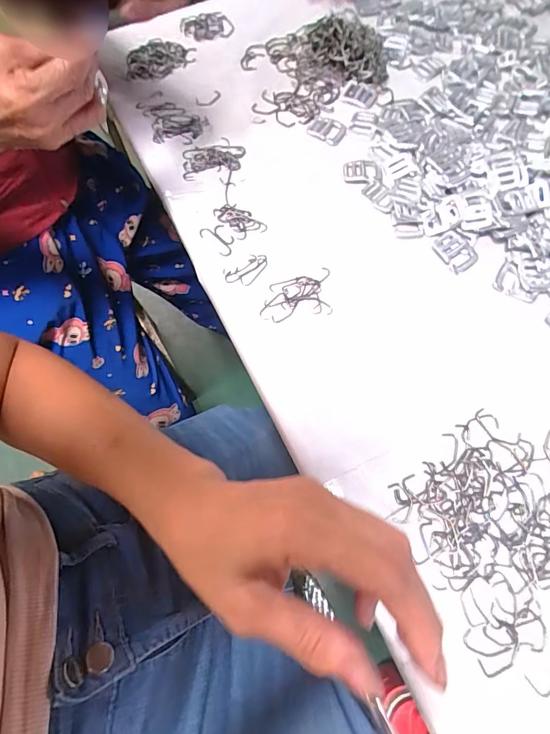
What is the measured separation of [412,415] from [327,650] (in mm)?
241

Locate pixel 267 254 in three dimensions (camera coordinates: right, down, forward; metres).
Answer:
(-0.009, -0.121, 0.435)

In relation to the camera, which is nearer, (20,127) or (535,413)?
(20,127)

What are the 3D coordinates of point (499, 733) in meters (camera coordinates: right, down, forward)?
(0.155, 0.253, 0.279)

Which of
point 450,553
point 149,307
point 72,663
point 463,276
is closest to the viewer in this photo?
point 72,663

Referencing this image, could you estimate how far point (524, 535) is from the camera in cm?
32.4

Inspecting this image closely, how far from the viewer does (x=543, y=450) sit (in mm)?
350

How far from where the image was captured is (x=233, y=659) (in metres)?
0.37

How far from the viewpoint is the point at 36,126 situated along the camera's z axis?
0.942ft

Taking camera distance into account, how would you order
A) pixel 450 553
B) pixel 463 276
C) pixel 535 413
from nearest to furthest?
1. pixel 450 553
2. pixel 535 413
3. pixel 463 276

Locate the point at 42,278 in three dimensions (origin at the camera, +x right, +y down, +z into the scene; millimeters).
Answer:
(-288, -110, 503)

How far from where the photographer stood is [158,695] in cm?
27.9

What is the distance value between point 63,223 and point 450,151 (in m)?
0.49

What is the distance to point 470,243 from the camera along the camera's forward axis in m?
0.44

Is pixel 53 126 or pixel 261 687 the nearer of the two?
pixel 53 126

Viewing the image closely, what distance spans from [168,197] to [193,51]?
0.968ft

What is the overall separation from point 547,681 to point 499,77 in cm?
67.4

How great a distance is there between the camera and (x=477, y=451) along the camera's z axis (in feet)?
1.15

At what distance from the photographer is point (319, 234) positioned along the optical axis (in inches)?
17.47

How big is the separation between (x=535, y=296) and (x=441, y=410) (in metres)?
0.17

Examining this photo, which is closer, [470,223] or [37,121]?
[37,121]

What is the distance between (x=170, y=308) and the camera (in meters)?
1.26

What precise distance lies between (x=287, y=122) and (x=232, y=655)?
60.8 centimetres
